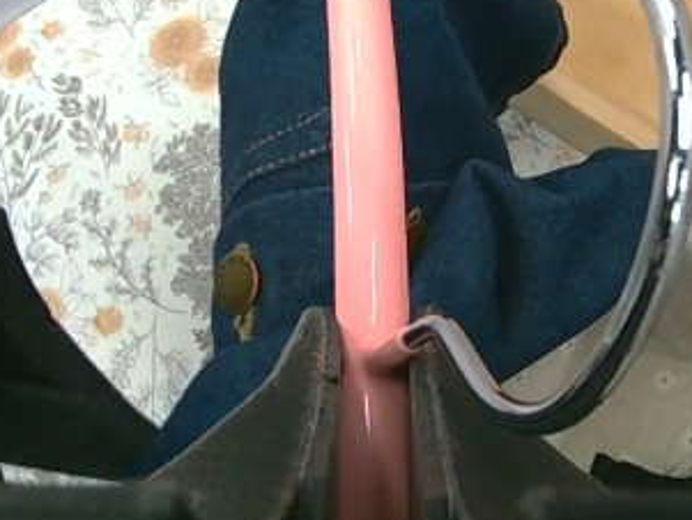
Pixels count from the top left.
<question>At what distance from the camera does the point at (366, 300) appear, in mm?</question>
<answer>134mm</answer>
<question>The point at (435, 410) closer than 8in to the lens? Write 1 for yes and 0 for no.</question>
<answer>1</answer>
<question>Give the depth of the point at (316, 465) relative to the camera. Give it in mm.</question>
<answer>85mm</answer>
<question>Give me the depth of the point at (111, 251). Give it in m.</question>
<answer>0.619m</answer>
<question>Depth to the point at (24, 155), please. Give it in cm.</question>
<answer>67.9cm</answer>
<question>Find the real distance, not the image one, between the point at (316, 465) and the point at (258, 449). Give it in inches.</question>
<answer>0.3in</answer>
